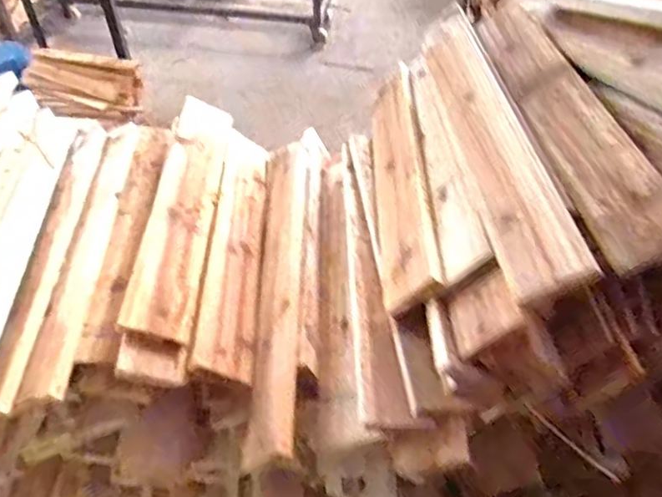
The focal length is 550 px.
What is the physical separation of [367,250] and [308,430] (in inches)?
12.56

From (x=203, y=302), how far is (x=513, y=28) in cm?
59.3

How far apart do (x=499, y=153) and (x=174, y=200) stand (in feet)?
1.582

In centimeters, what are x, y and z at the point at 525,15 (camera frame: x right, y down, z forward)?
(29.0, -34.4, 80.8)

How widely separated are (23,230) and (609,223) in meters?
0.737

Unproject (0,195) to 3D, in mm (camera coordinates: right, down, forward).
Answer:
(-478, -75, 839)

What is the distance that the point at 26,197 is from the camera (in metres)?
0.839

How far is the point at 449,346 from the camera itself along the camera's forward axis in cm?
59.2

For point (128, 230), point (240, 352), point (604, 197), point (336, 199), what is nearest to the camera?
point (604, 197)

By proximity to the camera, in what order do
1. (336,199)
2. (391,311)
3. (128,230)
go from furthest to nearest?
(336,199) > (128,230) > (391,311)

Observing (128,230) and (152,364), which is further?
(128,230)

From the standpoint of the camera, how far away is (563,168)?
612mm

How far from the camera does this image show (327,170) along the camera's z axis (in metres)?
0.990

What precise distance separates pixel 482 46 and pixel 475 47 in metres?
0.018

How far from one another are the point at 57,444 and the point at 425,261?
0.634m

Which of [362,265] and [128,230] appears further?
[128,230]

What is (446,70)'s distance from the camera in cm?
80.7

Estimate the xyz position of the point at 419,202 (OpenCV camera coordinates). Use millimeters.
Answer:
(117, -59, 714)

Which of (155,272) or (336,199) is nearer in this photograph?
(155,272)

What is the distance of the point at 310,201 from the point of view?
0.889 metres

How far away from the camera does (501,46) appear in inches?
31.20

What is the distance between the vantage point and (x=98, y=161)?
898 millimetres

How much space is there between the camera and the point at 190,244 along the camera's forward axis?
81.4cm
